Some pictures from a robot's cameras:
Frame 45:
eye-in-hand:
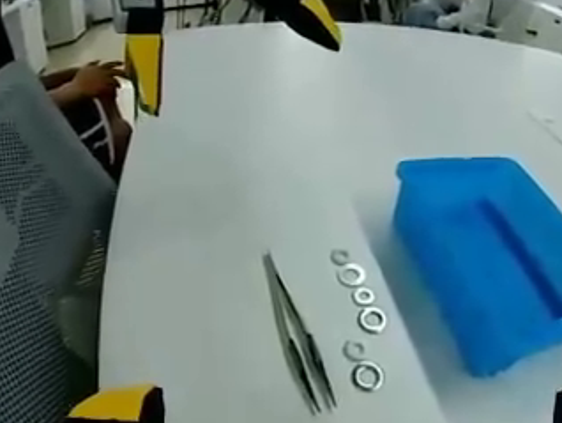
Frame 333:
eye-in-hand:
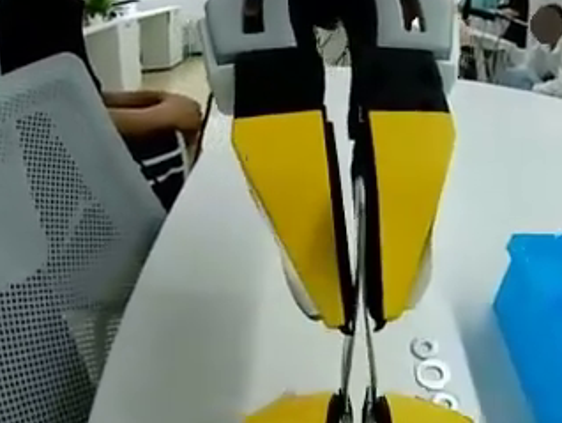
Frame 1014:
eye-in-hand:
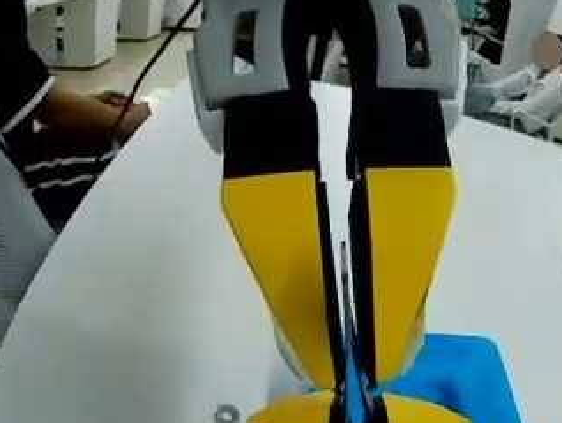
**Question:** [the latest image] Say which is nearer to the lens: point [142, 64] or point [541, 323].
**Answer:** point [541, 323]

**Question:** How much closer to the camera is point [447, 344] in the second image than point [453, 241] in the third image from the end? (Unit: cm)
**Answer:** 9.1 cm

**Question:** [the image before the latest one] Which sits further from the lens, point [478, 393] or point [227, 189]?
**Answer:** point [227, 189]

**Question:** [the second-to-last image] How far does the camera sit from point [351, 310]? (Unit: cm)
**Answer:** roughly 7.5 cm

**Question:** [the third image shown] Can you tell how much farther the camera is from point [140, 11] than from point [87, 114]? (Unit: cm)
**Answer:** roughly 280.7 cm

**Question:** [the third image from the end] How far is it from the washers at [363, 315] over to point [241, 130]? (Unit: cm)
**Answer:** roughly 26.0 cm

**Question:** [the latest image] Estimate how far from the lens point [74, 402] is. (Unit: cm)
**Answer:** roughly 19.6 cm

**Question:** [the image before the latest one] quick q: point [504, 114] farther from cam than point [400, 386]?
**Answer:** yes

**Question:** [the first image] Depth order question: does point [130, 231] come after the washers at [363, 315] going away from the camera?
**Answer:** yes

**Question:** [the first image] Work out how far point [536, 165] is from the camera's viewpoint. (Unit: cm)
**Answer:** roughly 37.9 cm

